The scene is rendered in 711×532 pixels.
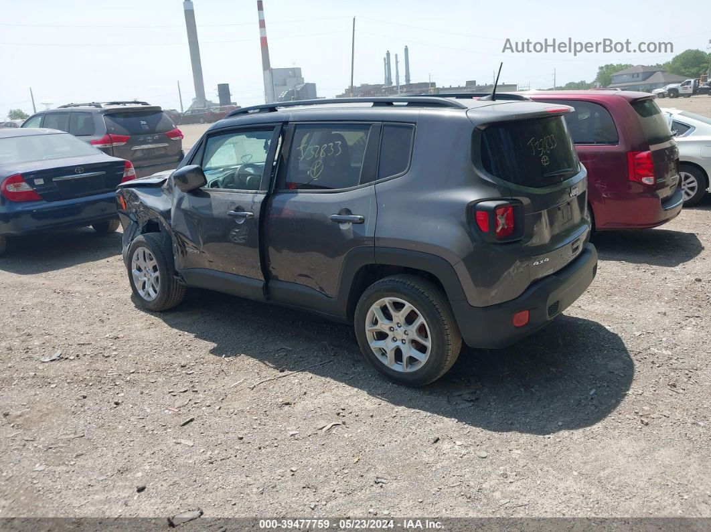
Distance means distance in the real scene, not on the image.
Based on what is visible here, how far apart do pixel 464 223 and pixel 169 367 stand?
8.10 ft

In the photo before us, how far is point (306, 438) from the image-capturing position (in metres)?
3.54

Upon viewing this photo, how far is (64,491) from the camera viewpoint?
314cm

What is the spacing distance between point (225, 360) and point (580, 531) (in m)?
2.81

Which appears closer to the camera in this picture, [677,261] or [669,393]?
[669,393]

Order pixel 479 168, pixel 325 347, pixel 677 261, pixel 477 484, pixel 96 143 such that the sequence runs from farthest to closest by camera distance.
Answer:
pixel 96 143 → pixel 677 261 → pixel 325 347 → pixel 479 168 → pixel 477 484

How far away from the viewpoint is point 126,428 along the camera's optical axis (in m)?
3.74

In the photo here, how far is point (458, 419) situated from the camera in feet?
12.0

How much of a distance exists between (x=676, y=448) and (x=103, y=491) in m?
2.98

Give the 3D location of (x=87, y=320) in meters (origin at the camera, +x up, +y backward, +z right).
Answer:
(-0.50, -5.64, -2.46)

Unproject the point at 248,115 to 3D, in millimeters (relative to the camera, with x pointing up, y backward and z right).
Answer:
(1212, -4953, -864)

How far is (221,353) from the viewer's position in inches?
188

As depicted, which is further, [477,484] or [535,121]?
[535,121]

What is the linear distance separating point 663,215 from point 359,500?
198 inches

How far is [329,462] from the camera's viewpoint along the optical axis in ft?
10.8

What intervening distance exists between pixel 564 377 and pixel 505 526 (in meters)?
1.59

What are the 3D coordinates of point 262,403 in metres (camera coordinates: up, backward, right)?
(-0.88, -3.97, -0.60)

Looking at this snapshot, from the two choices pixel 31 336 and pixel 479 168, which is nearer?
pixel 479 168

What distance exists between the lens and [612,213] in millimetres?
6543

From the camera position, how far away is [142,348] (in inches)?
195

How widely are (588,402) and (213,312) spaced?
3.38 m

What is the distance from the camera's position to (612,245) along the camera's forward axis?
7.28m

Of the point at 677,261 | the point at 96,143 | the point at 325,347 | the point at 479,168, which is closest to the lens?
the point at 479,168
